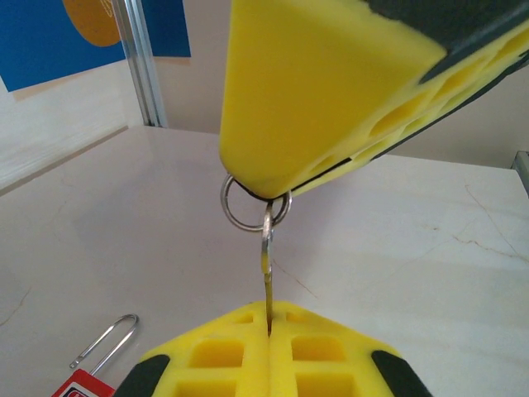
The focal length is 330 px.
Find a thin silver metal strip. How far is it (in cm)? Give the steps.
Position in the image: (127, 11)
Edge pixels: (129, 65), (153, 60)
Size in pixels = sqrt((153 - 129)^2 + (65 - 60)^2) = 25 px
Physical size ≈ 5.2 cm
Distance = focal length * physical size / size in pixels = 330 * 5.2 / 25 = 68.6 cm
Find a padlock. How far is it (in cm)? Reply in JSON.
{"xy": [83, 384], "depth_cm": 22.2}
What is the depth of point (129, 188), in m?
0.481
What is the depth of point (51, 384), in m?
0.243
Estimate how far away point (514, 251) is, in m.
0.334
